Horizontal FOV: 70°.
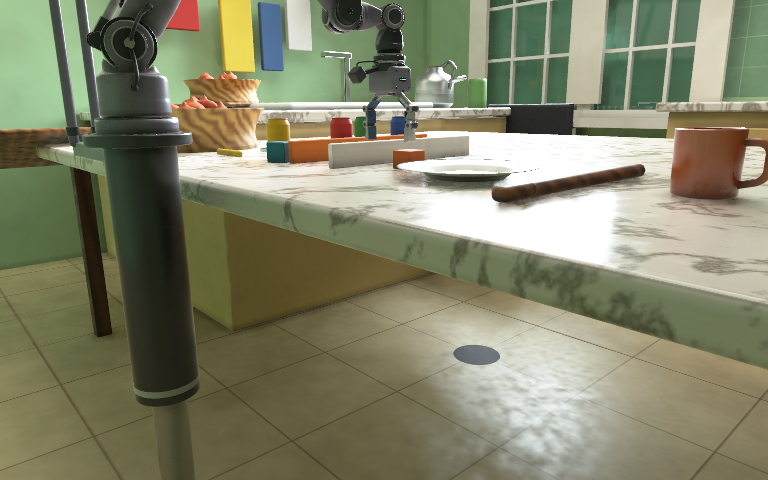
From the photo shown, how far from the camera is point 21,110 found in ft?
10.650

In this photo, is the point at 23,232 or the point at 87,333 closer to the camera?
the point at 87,333

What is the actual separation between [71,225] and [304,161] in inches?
113.08

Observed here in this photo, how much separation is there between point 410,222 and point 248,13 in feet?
12.550

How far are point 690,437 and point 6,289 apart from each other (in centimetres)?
325.7

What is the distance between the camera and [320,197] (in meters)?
0.810

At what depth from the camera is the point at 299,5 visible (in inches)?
165.50

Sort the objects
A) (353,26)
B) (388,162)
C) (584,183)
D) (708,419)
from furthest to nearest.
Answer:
(708,419) → (388,162) → (353,26) → (584,183)

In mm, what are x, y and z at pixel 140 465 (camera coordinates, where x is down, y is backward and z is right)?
(613, -1481, -662)

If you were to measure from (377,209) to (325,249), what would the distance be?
1923 millimetres

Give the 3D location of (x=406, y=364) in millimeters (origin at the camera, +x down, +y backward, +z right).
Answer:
(468, -2047, 85)

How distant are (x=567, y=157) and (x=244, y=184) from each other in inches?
33.30

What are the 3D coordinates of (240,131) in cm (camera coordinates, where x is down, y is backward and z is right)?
(-34.9, -175.1, -46.1)

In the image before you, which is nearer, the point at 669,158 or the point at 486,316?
the point at 669,158

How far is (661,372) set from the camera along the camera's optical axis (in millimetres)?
1966

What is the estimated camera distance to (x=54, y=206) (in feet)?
11.307

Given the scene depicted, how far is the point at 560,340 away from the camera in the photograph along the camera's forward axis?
2.243 m

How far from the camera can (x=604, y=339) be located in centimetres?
224.8

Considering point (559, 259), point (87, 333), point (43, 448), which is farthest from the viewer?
point (87, 333)

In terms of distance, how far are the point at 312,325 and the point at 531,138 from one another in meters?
1.232

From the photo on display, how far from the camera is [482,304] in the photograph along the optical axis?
2659mm

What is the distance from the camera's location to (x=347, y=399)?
5.924 ft

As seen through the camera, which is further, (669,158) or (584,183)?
(669,158)
